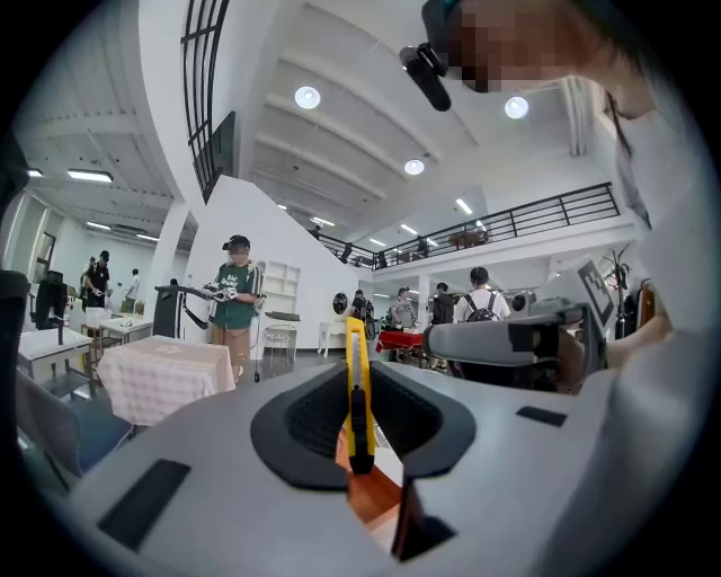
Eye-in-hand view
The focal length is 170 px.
distance camera the spot at pixel (406, 345)
Tell me briefly.
8.0 feet from the camera.
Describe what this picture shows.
A fisheye view from a gripper shows a large white indoor space with several people, tables and an upper level with black railings.
Tell me the distance from the viewpoint to the spot at pixel (484, 171). Tell me briefly.
It's about 11.8 feet away.
Tell me how far into the scene the spot at pixel (412, 346) sits, measured from the camera. Tell me briefly.
8.0 feet, roughly.
closer one? the spot at pixel (359, 238) / the knife seen at (356, 394)
Tell me briefly.
The knife seen at (356, 394), it seems.
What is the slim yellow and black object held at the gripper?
A utility knife.
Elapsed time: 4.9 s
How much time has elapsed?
The elapsed time is 4.9 seconds.
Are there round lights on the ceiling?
Yes, there are.
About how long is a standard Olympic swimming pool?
A standard Olympic swimming pool is 50 metres long.
